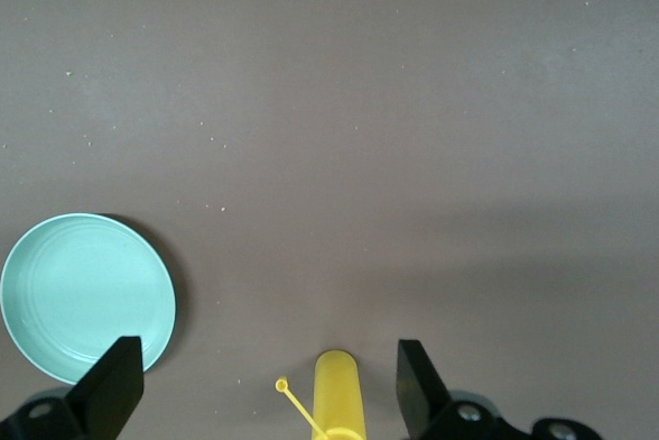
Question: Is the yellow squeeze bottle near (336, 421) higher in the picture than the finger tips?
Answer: No

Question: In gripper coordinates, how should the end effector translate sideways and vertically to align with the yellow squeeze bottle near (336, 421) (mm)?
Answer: Right 41 millimetres, down 160 millimetres

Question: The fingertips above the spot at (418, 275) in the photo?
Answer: No

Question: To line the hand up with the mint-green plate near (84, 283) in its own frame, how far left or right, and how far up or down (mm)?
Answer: Left 236 millimetres, down 84 millimetres

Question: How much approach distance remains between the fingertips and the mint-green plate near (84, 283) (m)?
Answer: 0.324 metres

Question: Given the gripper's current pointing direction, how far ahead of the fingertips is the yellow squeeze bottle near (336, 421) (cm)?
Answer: 18.7 centimetres

